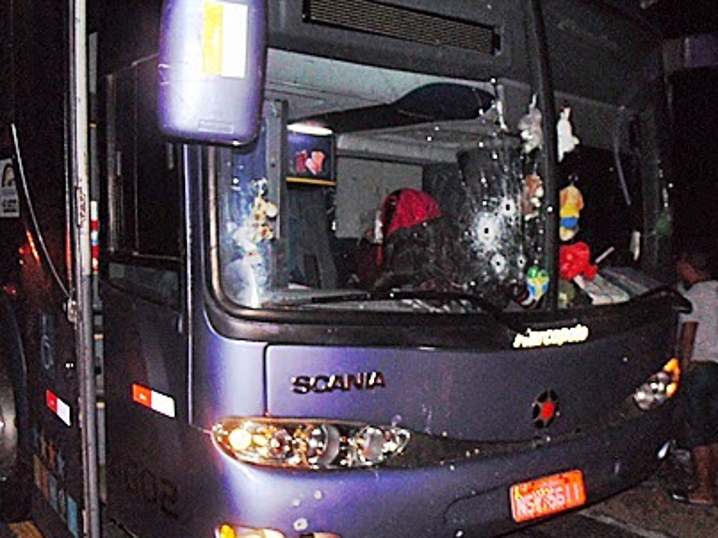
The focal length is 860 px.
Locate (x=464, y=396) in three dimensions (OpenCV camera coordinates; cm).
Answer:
(41, 50, 338)

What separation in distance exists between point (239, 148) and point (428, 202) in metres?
1.15

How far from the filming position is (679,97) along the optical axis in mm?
4837

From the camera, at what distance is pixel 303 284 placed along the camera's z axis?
333 cm

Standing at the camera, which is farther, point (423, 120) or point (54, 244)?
point (423, 120)

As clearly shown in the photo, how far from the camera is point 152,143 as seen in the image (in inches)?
130

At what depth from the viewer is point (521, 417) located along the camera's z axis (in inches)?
141

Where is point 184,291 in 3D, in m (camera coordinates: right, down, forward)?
(-0.63, 0.08, 3.10)

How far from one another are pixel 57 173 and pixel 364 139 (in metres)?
1.87

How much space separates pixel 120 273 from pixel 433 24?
65.2 inches

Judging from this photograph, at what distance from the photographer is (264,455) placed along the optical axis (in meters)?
3.03

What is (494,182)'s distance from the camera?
3792mm

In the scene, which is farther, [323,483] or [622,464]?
[622,464]

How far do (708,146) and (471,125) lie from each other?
22.4m

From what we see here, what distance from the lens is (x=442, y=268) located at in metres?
3.64

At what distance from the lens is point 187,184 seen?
305 cm

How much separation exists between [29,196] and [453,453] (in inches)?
85.8

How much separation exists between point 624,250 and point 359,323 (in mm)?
1790

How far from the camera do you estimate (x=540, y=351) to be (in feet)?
11.9

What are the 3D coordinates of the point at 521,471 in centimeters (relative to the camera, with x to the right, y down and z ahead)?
(68, 84, 358)

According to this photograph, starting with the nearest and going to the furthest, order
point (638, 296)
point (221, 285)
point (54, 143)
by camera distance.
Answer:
point (221, 285) < point (54, 143) < point (638, 296)

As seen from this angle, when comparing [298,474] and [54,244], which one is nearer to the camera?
[298,474]

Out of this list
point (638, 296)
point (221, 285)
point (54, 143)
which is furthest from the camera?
point (638, 296)
